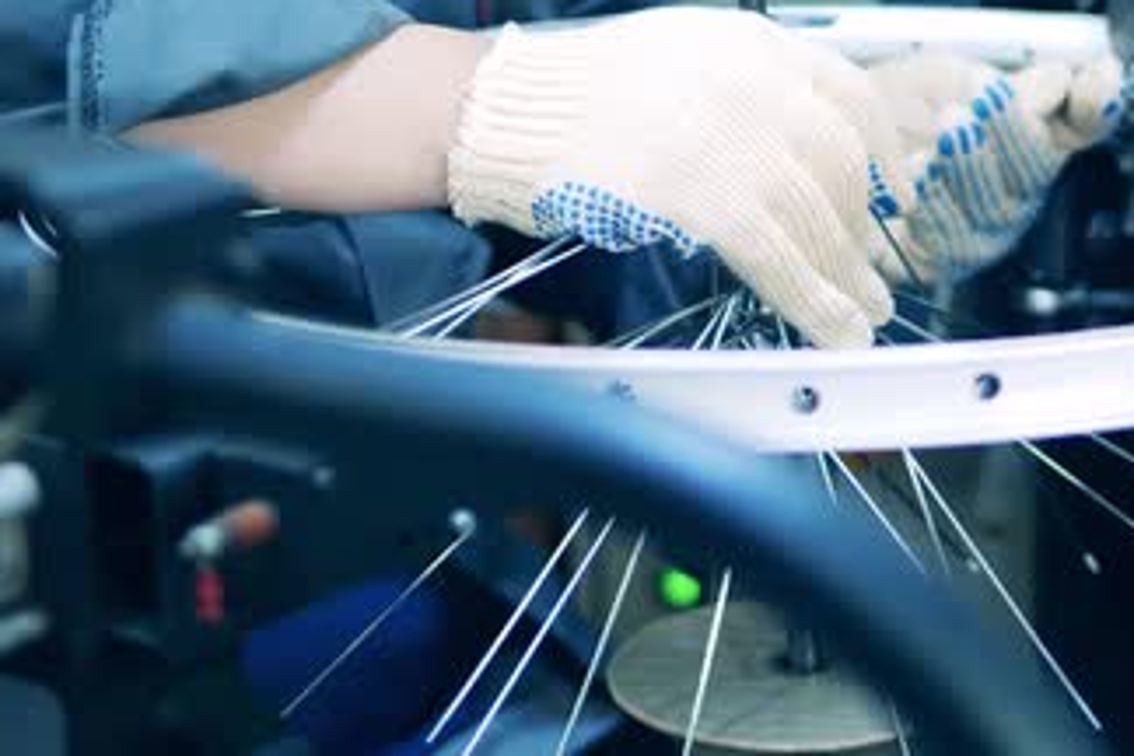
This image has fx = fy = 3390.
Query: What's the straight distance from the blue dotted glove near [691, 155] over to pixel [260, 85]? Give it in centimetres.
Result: approx. 17.6 centimetres
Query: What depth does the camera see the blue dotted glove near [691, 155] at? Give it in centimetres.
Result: approx. 119.2 centimetres
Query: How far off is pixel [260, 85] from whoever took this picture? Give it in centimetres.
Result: approx. 125.8 centimetres
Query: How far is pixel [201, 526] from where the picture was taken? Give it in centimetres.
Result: approx. 90.0 centimetres
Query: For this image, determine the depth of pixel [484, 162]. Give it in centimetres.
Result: approx. 122.3 centimetres
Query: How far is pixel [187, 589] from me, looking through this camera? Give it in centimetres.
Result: approx. 90.9 centimetres
